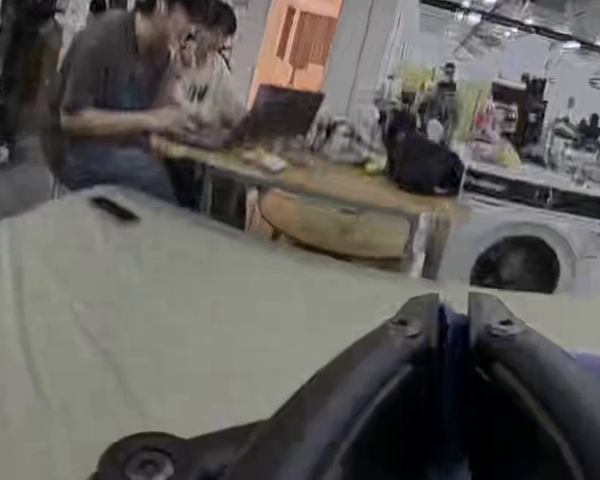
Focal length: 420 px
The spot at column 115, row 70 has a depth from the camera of 1.28 metres.
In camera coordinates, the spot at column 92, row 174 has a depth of 1.28 metres.
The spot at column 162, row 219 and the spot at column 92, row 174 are 0.34 metres apart.
